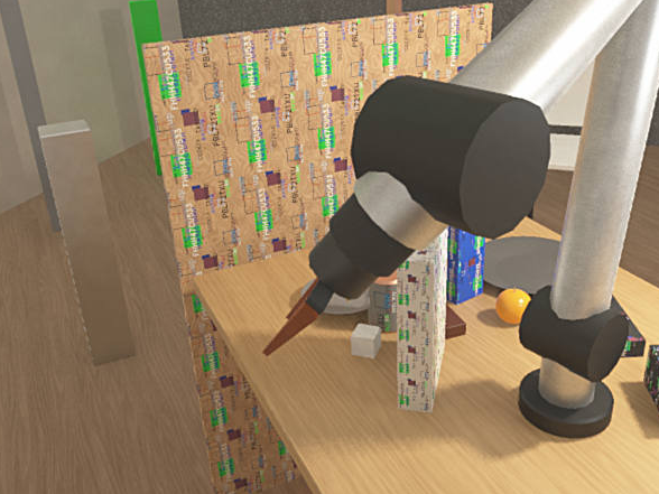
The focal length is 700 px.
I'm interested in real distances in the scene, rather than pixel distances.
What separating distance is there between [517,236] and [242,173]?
2.113 feet

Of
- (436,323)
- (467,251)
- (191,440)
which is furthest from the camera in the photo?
(191,440)

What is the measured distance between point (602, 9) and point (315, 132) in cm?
102.1

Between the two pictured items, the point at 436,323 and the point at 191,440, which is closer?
the point at 436,323

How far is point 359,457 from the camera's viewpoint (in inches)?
40.41

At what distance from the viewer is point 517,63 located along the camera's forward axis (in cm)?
57.0

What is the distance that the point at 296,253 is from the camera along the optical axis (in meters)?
1.627

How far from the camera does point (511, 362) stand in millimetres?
1213

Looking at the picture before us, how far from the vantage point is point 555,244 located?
5.118 feet

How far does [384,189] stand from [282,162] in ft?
3.629

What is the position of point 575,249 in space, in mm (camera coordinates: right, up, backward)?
(338, -3, -959)

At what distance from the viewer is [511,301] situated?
1.288 m

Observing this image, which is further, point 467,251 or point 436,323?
point 467,251

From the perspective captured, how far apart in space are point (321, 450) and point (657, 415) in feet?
1.702

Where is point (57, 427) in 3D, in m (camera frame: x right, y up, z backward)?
(-0.885, -0.587, -2.293)

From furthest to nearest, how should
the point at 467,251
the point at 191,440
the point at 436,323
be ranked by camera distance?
the point at 191,440 → the point at 467,251 → the point at 436,323

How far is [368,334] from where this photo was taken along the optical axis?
123.7 centimetres

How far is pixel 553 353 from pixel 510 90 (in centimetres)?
56.6

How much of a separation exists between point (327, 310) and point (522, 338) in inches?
17.40

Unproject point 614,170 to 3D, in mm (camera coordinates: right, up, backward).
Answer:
(371, 99, -904)

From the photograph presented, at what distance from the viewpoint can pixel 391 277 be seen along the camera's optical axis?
127.9 cm

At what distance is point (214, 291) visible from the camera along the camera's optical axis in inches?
58.50
